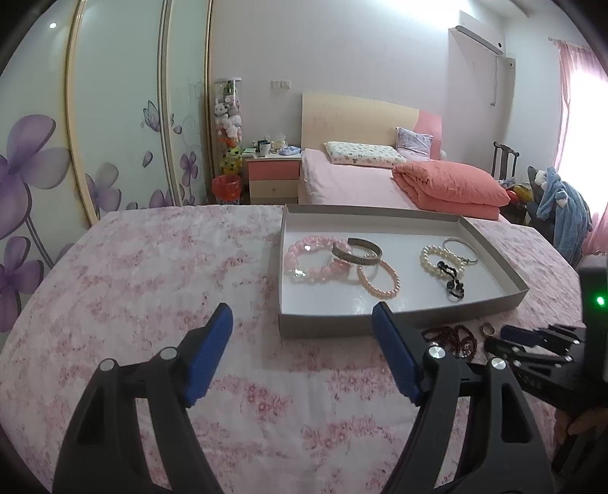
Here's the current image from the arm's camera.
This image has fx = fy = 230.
(1) From this vantage point, how far off is the surface at [157, 421]?
(a) 6 cm
(b) 10 cm
(c) 4 cm
(d) 16 cm
Solution: c
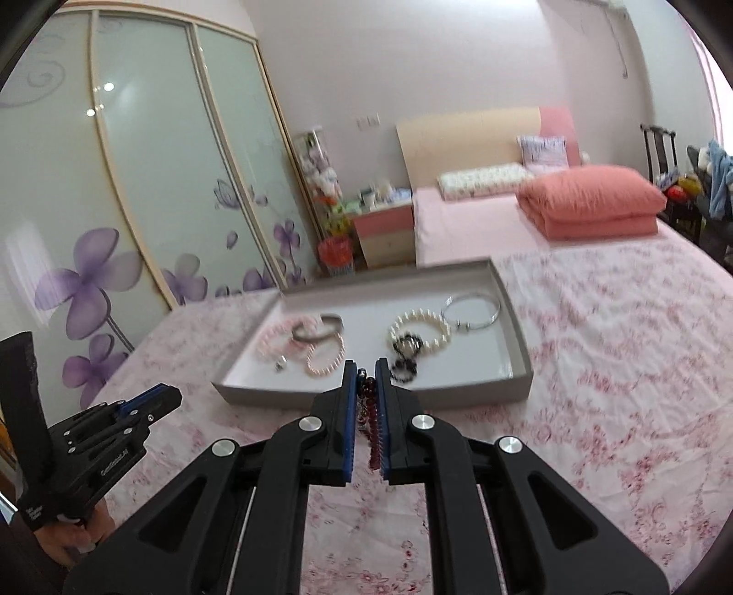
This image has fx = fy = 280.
(2) From this vantage point, how far off is the surface at [290, 289]?
(a) 44 cm
(b) 65 cm
Solution: a
